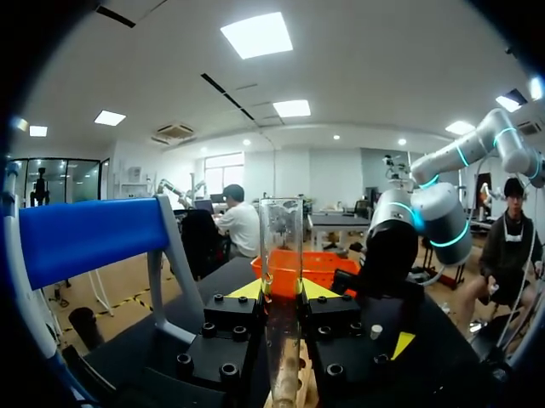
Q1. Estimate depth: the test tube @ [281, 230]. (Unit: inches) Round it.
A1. It's roughly 4in from the lens.

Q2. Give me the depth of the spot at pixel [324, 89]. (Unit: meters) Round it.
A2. Its depth is about 2.19m.

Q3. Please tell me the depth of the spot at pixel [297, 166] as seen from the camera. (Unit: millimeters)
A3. About 5181mm.

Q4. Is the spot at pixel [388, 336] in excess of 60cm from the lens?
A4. no

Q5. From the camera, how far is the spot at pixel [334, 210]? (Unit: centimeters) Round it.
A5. Somewhere near 364cm.

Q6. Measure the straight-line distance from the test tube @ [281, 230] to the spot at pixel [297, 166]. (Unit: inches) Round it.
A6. Approximately 208in.

